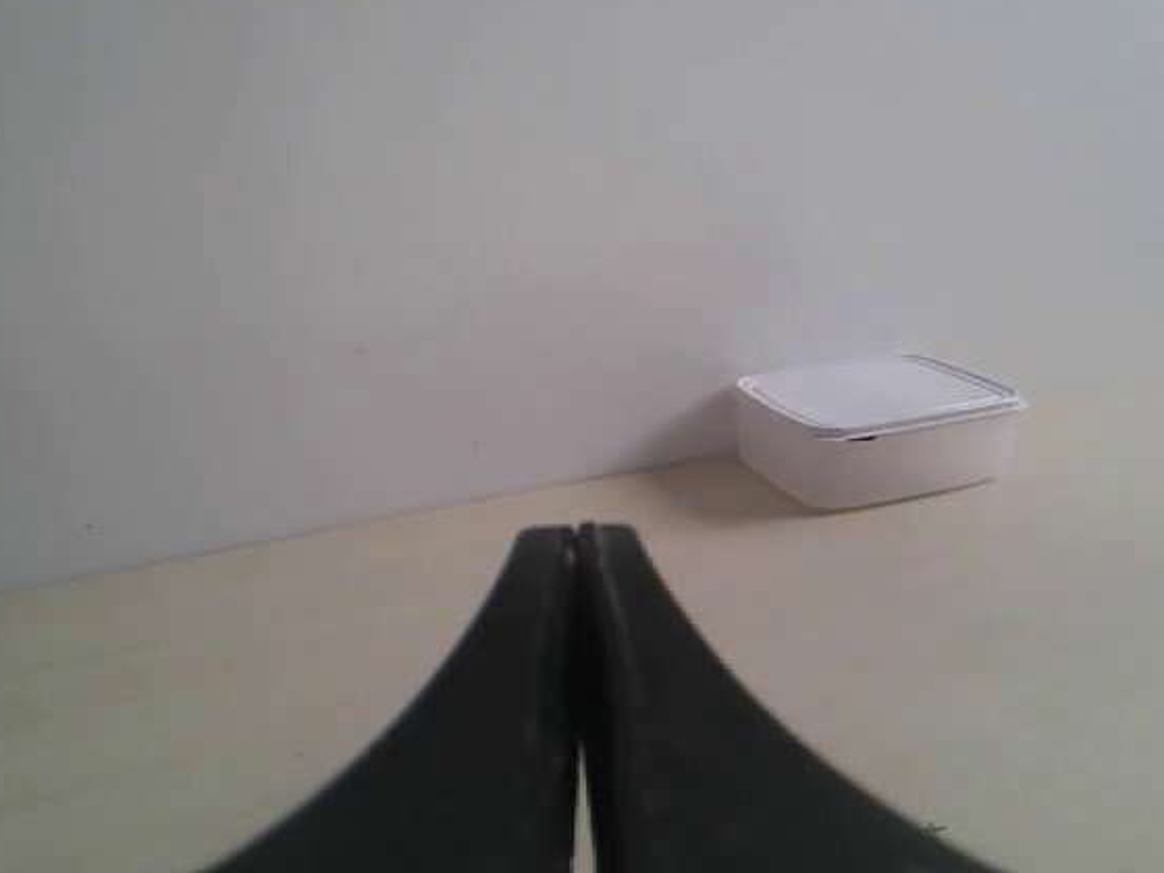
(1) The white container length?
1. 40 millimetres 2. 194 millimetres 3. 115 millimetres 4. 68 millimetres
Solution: 2
